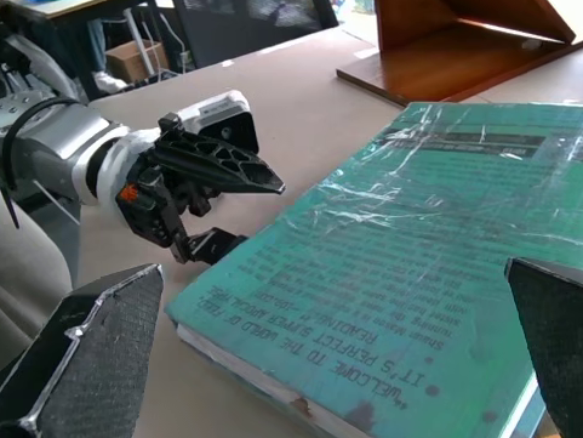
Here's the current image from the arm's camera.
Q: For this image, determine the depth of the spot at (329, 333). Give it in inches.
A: 7.7
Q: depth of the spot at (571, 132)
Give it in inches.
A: 10.3
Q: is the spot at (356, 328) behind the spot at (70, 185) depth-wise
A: No
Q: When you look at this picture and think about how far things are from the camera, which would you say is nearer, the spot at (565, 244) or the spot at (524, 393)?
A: spot at (524, 393)
